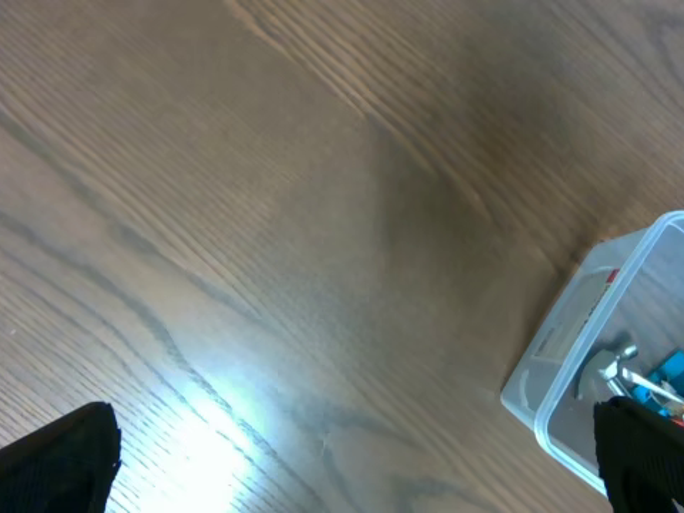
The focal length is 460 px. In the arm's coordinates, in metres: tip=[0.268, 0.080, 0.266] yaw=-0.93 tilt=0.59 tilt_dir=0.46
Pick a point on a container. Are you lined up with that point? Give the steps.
Container: at (671, 291)
Where the gripper would land: (329, 339)
Gap right in the picture ≈ 0.298 m
Gap up in the picture ≈ 0.041 m
Picture right, in the arm's axes = (cos(yaw), sin(yaw)) = (cos(-0.93), sin(-0.93)) = (0.598, -0.802)
Picture up, in the arm's axes = (-sin(yaw), cos(yaw)) = (0.802, 0.598)
Move = gap right · picture right + gap up · picture up = 0.298 · (0.598, -0.802) + 0.041 · (0.802, 0.598) = (0.211, -0.214) m
New position = tip + move = (0.268, 0.080) + (0.211, -0.214) = (0.479, -0.134) m
Length of the move = √(0.211² + (-0.214)²) = 0.301 m
Lined up (within 0.02 m)? 0.301 ≥ 0.02, so no
